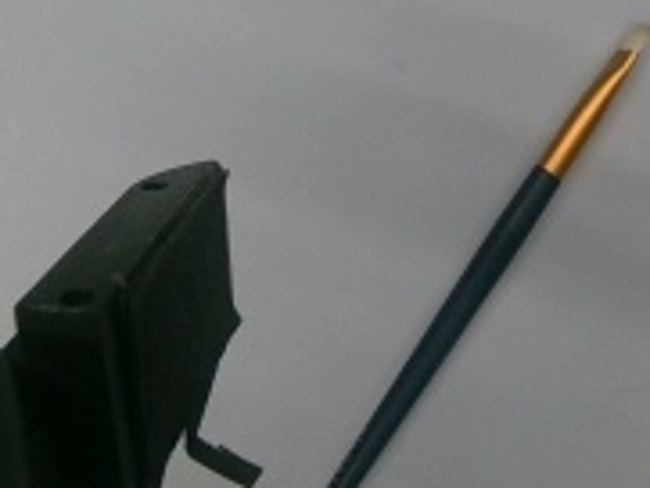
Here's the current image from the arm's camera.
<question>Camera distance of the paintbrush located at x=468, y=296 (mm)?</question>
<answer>About 181 mm</answer>
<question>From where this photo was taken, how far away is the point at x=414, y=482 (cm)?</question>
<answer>About 18.3 cm</answer>
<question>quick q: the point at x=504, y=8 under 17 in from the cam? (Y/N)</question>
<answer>Y</answer>
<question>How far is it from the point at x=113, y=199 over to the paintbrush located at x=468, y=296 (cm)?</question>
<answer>About 9.1 cm</answer>
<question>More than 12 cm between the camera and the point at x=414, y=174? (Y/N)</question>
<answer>Y</answer>
